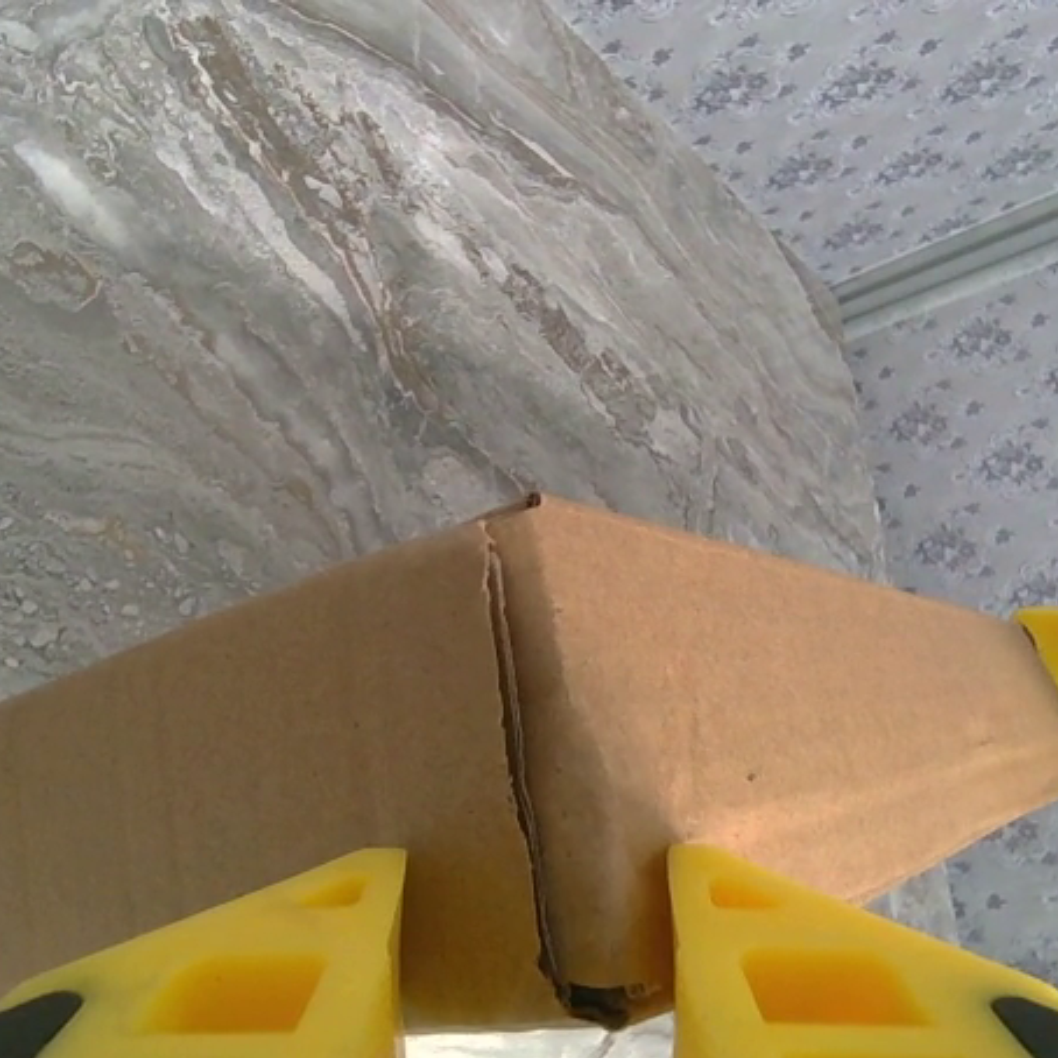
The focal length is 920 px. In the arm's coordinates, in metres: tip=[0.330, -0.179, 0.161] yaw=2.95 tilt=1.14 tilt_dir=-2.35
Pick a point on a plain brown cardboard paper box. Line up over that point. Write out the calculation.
Plain brown cardboard paper box: at (530, 697)
Where the gripper would land: (529, 904)
Gap right in the image ≈ -0.008 m
Gap up in the image ≈ 0.019 m
Image right, in the arm's axes = (cos(yaw), sin(yaw)) = (cos(2.95), sin(2.95)) = (-0.982, 0.190)
Image up, in the arm's axes = (-sin(yaw), cos(yaw)) = (-0.190, -0.982)
Move = gap right · image right + gap up · image up = -0.008 · (-0.982, 0.190) + 0.019 · (-0.190, -0.982) = (0.004, -0.020) m
Target = tip + move = (0.330, -0.179) + (0.004, -0.020) = (0.334, -0.199) m
Distance to move = √(0.004² + (-0.020)²) = 0.02040 m
Lined up before the move (within 0.02 m)? 0.02040 ≥ 0.02, so no
